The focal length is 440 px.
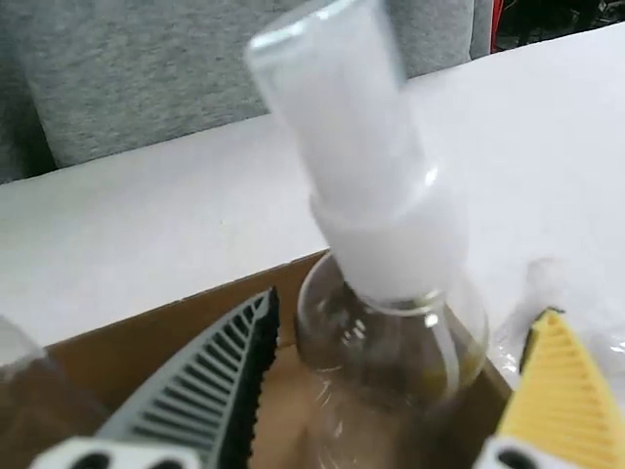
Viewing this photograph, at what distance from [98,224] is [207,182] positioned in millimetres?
80

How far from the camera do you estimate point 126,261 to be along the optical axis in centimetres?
27.6

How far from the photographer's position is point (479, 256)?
9.65 inches

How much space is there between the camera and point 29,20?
254mm

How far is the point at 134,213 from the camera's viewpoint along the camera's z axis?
0.31m

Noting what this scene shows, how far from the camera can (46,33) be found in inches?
10.30

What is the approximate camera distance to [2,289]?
27.0 cm

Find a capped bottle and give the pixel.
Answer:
[392,353]

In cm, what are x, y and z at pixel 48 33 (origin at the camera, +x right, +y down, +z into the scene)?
(-15.8, -12.1, 26.2)

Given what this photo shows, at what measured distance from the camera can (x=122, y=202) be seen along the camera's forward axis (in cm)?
31.8

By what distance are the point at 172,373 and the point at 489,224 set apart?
21.9 centimetres

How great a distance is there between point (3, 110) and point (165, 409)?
0.31m

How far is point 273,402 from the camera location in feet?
0.65

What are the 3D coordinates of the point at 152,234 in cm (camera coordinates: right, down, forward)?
(-10.7, -0.1, 29.4)

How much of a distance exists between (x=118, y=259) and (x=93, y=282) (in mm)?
21
